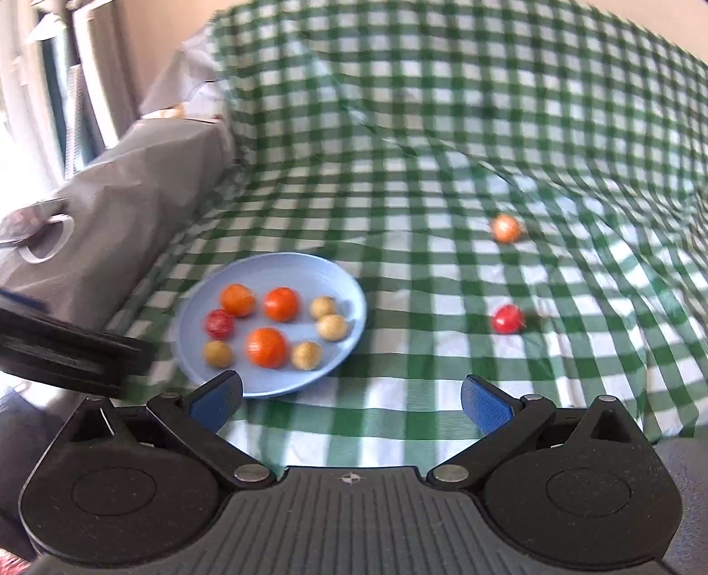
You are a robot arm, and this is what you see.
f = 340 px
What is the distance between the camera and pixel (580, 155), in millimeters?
566 millimeters
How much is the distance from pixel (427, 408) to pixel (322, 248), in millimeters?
254 millimeters
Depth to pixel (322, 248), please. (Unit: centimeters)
44.3 centimeters
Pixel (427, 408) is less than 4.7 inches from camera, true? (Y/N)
N
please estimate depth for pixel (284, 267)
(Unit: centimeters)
40.2 centimeters
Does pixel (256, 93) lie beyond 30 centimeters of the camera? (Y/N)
Y
